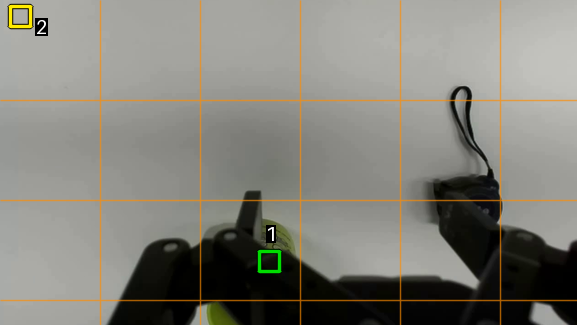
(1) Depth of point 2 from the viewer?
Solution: around 11.5 in
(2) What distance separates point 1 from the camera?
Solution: around 3.7 in
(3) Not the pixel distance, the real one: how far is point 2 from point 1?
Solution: around 13.3 in
